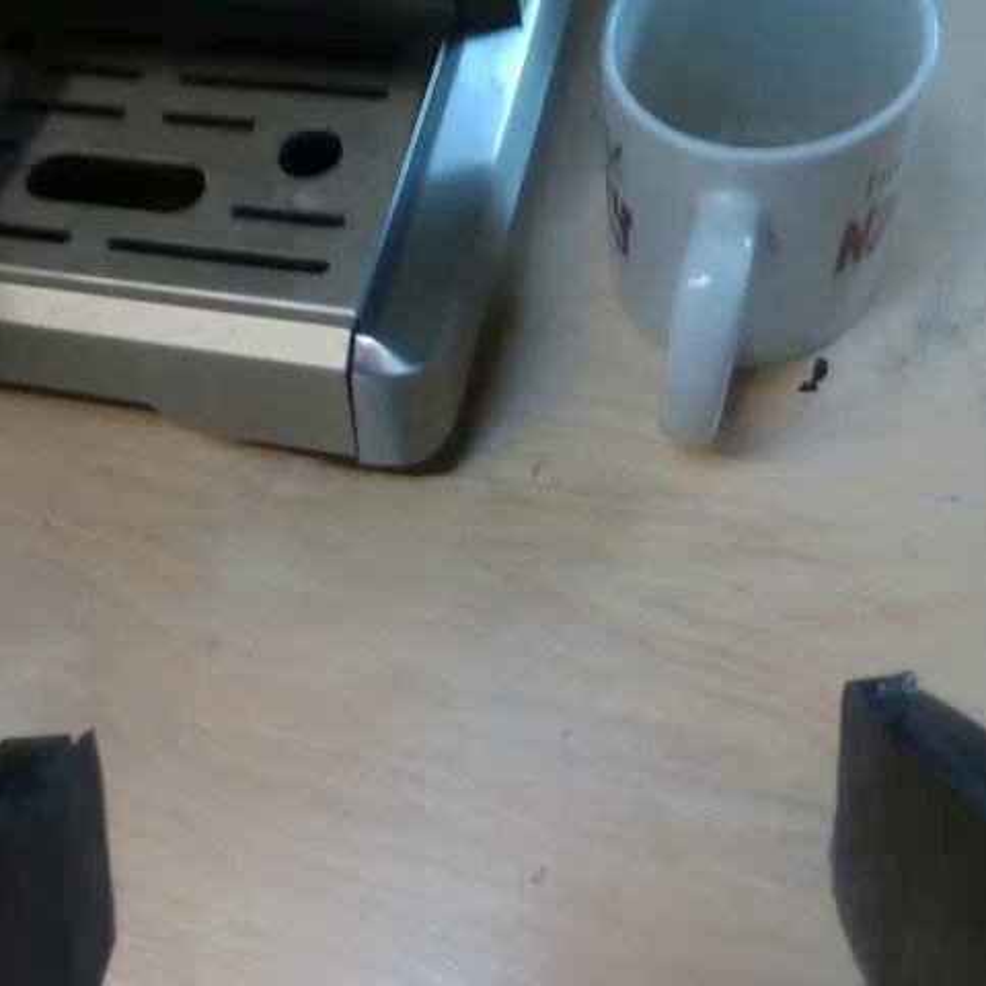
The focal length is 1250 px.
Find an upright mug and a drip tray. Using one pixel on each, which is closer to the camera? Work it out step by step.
Upright mug: pixel (775, 206), depth ≈ 31.2 cm
Drip tray: pixel (77, 329), depth ≈ 35.8 cm
Depths: 31.2 < 35.8
Closer to the camera: upright mug
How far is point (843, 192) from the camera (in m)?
0.315
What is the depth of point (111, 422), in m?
0.405
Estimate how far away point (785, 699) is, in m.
0.338
